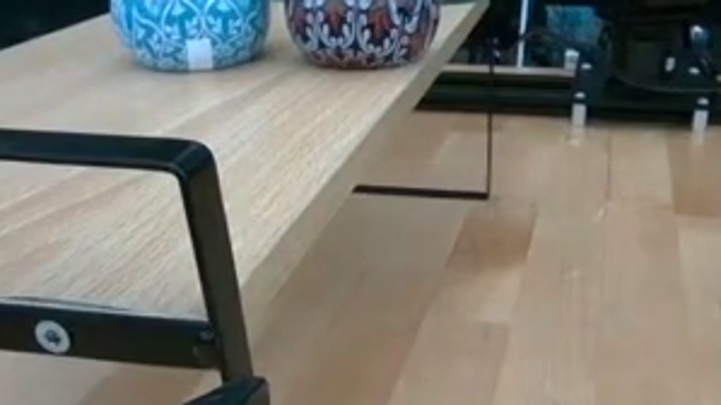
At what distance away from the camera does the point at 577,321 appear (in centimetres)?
41.3

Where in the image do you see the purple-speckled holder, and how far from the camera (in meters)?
(360, 3), 0.328 meters

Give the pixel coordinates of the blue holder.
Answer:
(186, 8)

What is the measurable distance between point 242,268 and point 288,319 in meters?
0.263

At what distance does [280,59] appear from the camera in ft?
1.184

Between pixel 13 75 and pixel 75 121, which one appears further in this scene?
pixel 13 75

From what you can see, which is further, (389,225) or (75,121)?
(389,225)

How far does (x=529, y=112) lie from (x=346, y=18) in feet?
1.496

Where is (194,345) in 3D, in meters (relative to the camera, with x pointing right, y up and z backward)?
(-0.027, -0.024, -0.132)

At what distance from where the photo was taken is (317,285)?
46.9cm

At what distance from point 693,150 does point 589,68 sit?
0.140 metres

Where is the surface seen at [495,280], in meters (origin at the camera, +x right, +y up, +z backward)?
(0.081, -0.047, -0.461)

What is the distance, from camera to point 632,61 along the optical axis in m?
0.701

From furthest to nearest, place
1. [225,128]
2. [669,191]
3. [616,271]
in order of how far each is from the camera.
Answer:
1. [669,191]
2. [616,271]
3. [225,128]

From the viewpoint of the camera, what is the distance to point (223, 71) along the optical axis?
13.95 inches

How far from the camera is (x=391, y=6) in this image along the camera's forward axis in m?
0.330

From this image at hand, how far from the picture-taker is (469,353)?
0.394 meters

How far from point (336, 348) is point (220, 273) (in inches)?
11.21

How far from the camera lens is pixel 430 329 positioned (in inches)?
16.46
